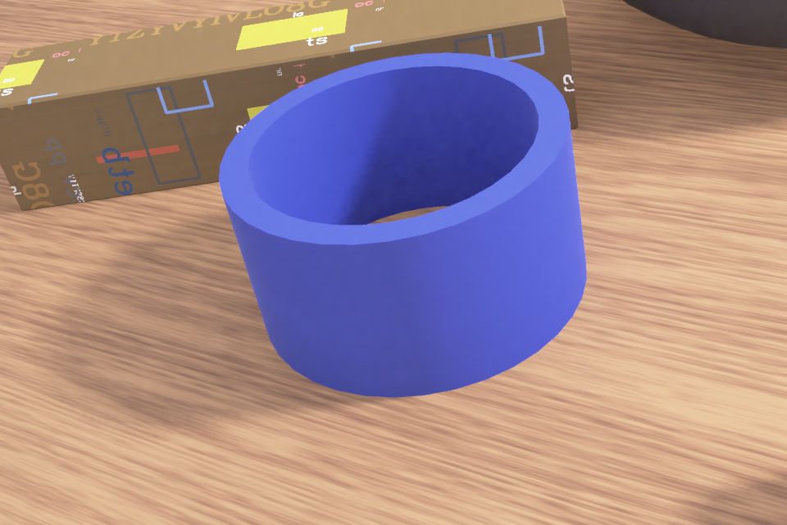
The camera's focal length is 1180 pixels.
### depth from camera for the box at [221, 79]
Answer in inches. Just the number.
14.8

### So how far away from us is the point at [262, 71] in this picture? Answer in inches. Just the number.
14.7

### Tell me the distance from the viewpoint to the point at [18, 343]. Answer in inches. Just the number.
13.6

### What's the depth to the point at [385, 90]? Answer in inches. Just the number.
13.3

